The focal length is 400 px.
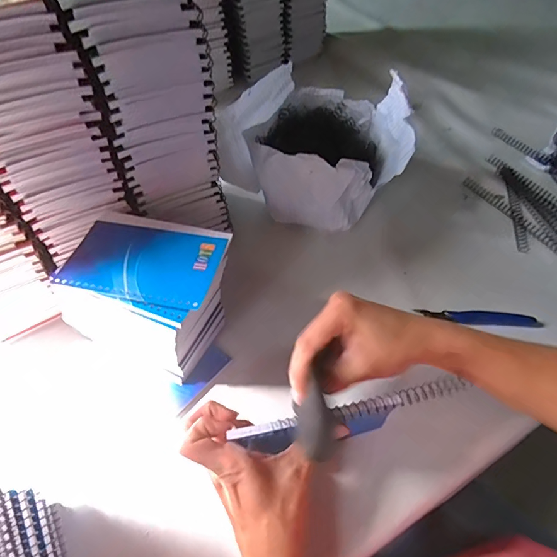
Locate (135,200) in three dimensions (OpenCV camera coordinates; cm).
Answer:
(-14.6, -8.0, 40.6)

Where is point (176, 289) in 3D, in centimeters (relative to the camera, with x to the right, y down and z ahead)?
(-8.4, 0.9, 32.5)

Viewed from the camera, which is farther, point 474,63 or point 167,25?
point 474,63

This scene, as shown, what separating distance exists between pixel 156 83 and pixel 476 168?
46.4cm

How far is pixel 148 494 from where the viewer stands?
1.102ft

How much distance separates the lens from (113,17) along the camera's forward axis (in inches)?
11.22

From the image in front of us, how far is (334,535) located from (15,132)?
39.5cm

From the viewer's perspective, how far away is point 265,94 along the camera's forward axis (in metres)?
0.514

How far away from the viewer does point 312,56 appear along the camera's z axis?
79.1cm

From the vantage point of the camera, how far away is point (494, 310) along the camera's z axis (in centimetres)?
42.7

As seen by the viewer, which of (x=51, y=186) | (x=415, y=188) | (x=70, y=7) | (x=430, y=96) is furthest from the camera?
(x=430, y=96)

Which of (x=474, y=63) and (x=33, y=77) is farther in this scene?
(x=474, y=63)

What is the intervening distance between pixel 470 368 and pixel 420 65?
2.265 feet

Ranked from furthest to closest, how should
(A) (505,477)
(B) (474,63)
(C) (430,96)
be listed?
(A) (505,477)
(B) (474,63)
(C) (430,96)

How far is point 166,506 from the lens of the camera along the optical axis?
0.332 meters

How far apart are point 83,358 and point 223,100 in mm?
560

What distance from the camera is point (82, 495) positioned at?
33.3 cm

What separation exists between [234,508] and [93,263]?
0.742 ft

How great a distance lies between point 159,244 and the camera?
35.7 centimetres

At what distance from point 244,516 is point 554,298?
1.273 ft

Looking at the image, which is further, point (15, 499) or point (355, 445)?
point (355, 445)

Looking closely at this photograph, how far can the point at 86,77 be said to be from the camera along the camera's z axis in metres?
0.300

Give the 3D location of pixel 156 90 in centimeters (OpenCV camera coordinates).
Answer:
(-10.2, -15.7, 33.2)
